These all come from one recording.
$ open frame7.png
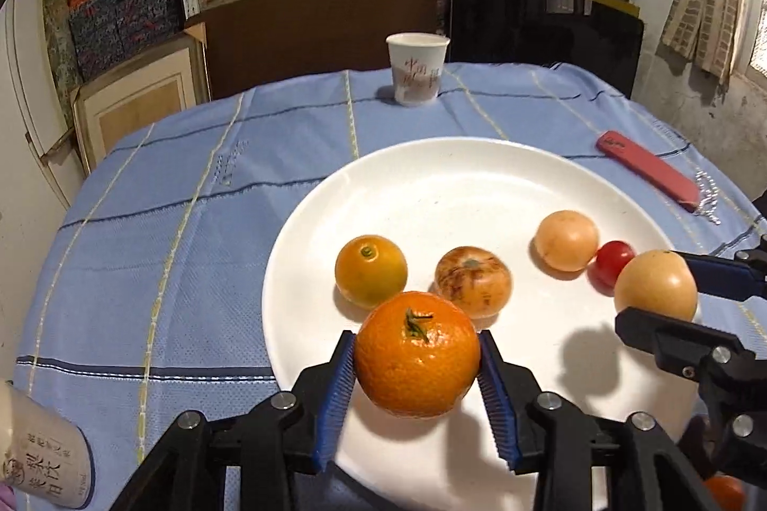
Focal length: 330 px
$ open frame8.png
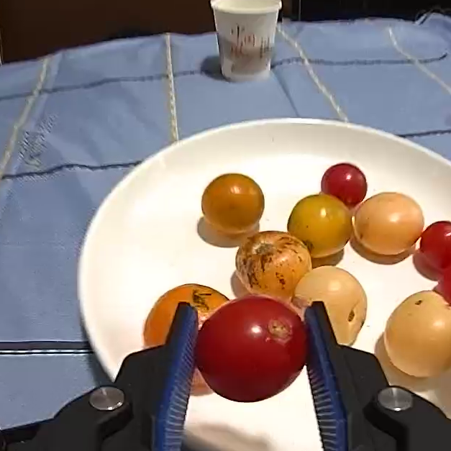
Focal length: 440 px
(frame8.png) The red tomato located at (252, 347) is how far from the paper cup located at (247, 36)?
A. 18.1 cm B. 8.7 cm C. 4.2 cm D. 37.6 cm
D
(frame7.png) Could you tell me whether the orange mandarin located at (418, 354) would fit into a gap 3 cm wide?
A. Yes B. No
B
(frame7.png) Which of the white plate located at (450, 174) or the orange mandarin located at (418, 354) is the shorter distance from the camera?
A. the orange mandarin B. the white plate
A
